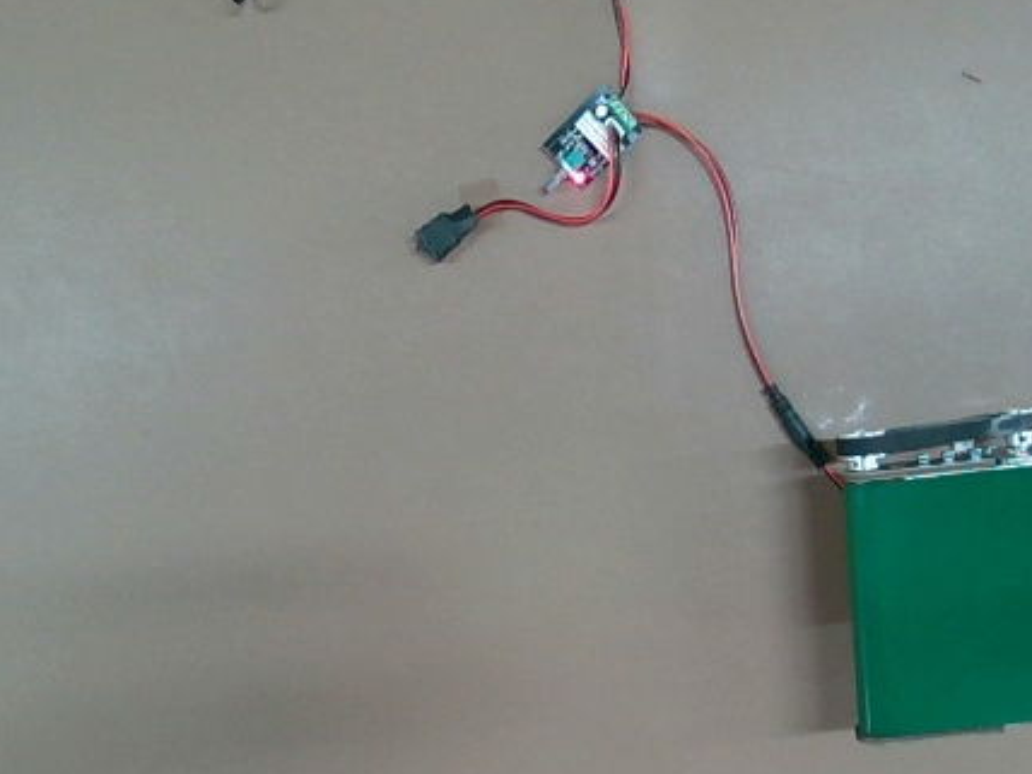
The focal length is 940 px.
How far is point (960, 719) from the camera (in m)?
0.53
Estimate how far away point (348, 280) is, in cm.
56.8
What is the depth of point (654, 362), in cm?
57.2
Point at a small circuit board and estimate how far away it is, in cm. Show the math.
Position in the image: (604, 129)
Edges: (546, 185), (626, 105)
Apparent span = √((626 − 546)² + (185 − 105)²) = 113 px
True span ≈ 6.4 cm
Depth = focal length × true span / apparent span = 940 × 6.4 / 113 = 53.2 cm
